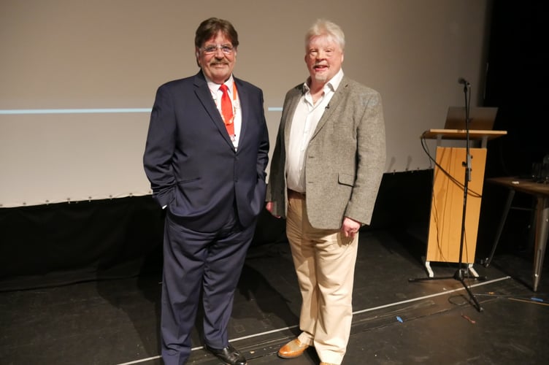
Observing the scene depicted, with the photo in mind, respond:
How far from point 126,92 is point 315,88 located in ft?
5.36

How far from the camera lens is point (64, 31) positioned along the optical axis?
9.48 feet

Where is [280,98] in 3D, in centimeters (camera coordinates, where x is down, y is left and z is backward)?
(-70, -5, -367)

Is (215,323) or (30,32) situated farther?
(30,32)

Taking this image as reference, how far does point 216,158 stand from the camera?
1974 millimetres

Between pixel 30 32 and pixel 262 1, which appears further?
pixel 262 1

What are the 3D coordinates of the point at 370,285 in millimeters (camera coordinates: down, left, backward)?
(752, -704, -3250)

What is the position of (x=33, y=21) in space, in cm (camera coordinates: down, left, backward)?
(-102, 153, -282)

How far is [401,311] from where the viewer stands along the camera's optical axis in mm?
2861

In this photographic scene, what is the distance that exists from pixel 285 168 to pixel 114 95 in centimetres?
161

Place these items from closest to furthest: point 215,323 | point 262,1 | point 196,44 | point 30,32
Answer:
point 196,44
point 215,323
point 30,32
point 262,1

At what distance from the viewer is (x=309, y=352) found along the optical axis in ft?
7.91

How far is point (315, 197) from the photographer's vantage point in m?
2.03

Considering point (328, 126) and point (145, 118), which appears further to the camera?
point (145, 118)

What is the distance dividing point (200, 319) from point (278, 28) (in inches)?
89.3

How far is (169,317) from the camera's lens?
84.1 inches

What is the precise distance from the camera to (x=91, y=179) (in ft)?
10.4

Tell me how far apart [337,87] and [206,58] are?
601 mm

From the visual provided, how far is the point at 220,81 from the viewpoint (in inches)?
78.0

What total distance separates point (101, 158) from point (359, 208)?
202 centimetres

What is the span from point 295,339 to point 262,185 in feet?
3.04

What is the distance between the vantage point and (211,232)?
6.80 feet

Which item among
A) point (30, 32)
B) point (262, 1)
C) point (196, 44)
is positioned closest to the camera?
point (196, 44)
